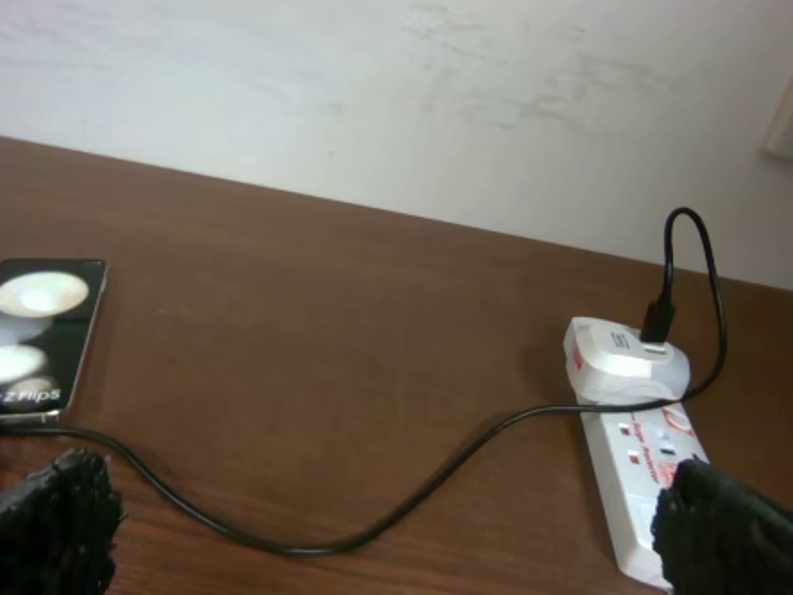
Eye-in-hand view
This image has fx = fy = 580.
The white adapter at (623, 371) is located 0.292 meters from the end effector's fingertips.
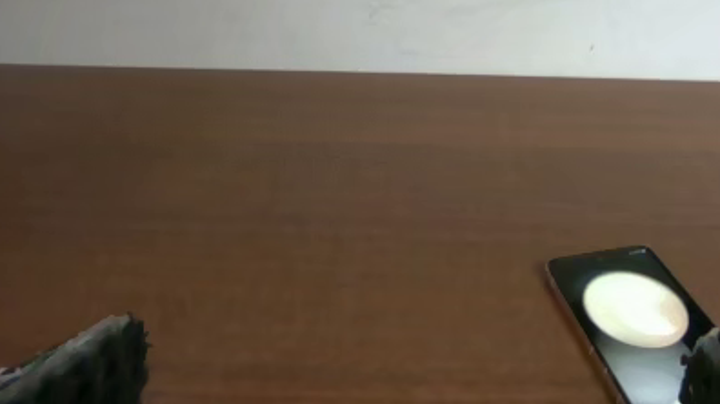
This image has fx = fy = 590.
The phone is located 0.259 meters from the end effector's fingertips.
